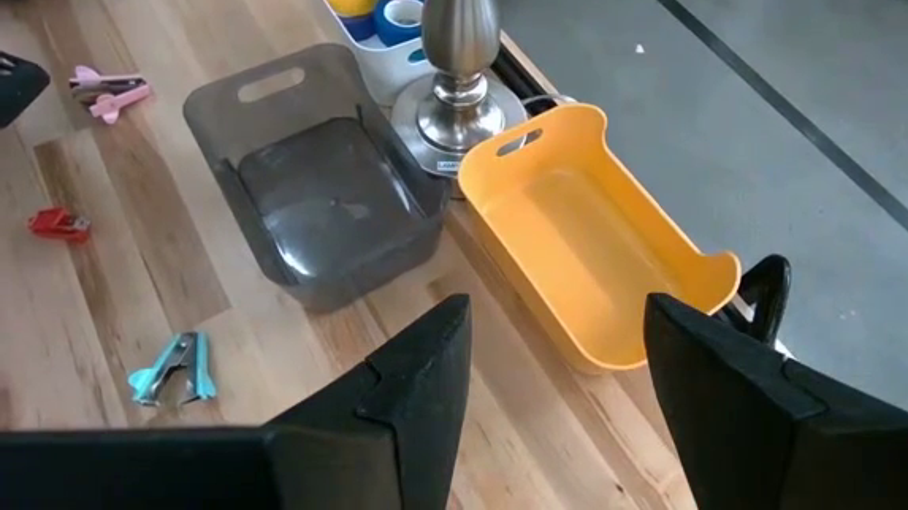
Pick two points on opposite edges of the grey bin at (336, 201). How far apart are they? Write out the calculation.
Physical span: about 20.7 cm
Edge pixels: (269, 62), (385, 282)
Span in the image = sqrt((385 - 269)^2 + (282 - 62)^2) = 249 px
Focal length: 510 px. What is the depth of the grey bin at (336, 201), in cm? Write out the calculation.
Distance from the camera = focal length * physical span / span in the image = 510 * 20.7 / 249 = 42.4 cm
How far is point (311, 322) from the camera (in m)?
0.402
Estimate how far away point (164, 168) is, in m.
0.452
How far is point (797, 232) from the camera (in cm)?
156.2
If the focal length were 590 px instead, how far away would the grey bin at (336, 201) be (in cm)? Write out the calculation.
Distance from the camera = focal length * physical span / span in the image = 590 * 20.7 / 249 = 49.0 cm
